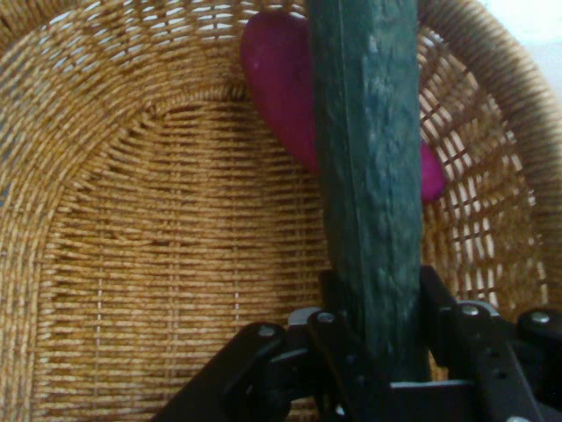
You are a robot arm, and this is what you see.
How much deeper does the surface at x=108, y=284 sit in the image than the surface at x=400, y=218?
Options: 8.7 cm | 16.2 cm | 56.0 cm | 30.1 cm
8.7 cm
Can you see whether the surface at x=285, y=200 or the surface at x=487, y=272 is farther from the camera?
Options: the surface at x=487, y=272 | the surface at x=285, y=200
the surface at x=285, y=200
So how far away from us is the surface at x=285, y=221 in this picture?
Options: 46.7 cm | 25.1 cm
25.1 cm
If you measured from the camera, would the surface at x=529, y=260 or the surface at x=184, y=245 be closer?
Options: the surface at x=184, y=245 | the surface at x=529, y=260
the surface at x=529, y=260
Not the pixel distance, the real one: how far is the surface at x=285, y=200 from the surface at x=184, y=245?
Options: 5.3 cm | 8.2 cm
5.3 cm
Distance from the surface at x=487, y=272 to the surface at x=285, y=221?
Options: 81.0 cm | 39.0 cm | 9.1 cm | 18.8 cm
9.1 cm
